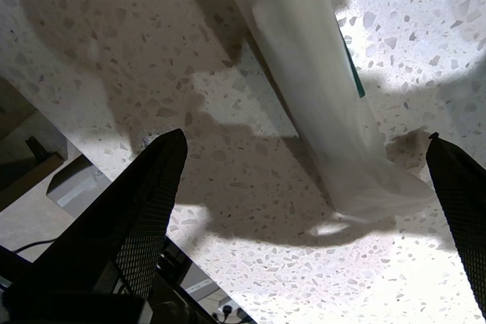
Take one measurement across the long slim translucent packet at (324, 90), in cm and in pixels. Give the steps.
Actual size ≈ 2.7 cm
Edge pixels: (289, 109), (357, 74)
Apparent size = √((357 − 289)² + (109 − 74)²) = 76 px
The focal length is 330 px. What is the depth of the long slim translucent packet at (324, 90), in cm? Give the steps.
Depth = focal length × actual size / apparent size = 330 × 2.7 / 76 = 11.7 cm
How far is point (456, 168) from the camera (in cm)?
10.5
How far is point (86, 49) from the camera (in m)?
0.120
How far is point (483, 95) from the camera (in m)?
0.124
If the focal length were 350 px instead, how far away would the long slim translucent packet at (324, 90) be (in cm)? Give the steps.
Depth = focal length × actual size / apparent size = 350 × 2.7 / 76 = 12.4 cm
